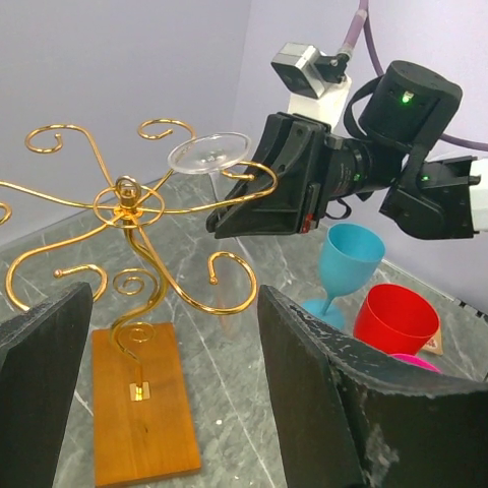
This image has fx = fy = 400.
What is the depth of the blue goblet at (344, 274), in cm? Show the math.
True span ≈ 6.9 cm
Endpoints: (319, 260), (364, 285)
Apparent span = √((364 - 319)² + (285 - 260)²) = 51 px
Depth = focal length · true span / apparent span = 400 · 6.9 / 51 = 54.1 cm
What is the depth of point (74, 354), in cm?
12.9
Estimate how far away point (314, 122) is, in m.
0.336
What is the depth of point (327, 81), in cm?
33.3
